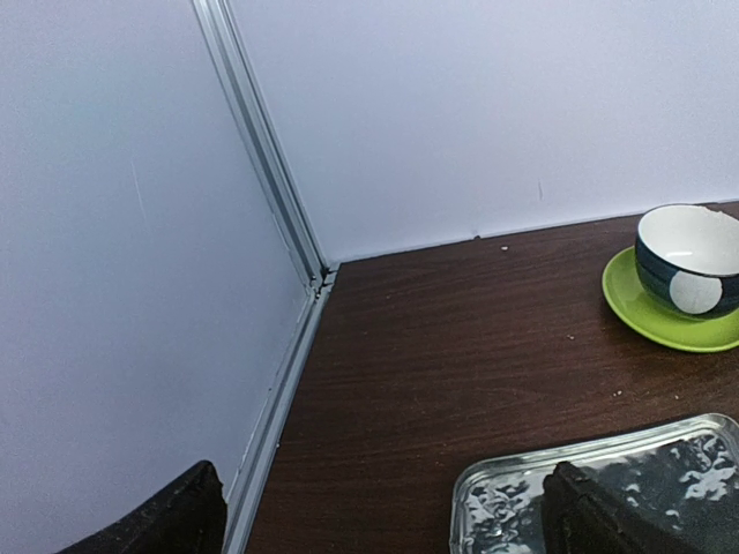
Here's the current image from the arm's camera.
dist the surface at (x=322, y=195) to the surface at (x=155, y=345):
30.4 centimeters
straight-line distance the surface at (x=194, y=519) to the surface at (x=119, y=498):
16.3 centimeters
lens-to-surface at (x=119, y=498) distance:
17.4 centimeters
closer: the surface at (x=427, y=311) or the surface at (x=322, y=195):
the surface at (x=427, y=311)
